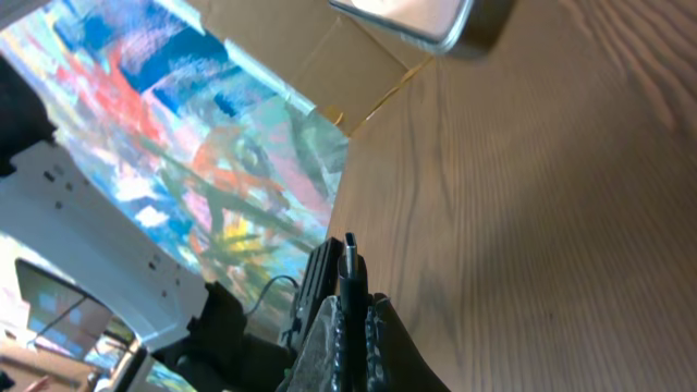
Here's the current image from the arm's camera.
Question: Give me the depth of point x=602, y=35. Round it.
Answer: Somewhere near 34 cm.

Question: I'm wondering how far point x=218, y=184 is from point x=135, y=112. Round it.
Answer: Roughly 29 cm.

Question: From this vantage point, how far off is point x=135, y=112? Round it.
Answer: Looks like 93 cm.

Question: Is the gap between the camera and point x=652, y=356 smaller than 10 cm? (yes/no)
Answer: no

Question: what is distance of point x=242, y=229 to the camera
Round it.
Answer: Around 121 cm.

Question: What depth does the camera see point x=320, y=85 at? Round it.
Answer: Estimated at 78 cm.

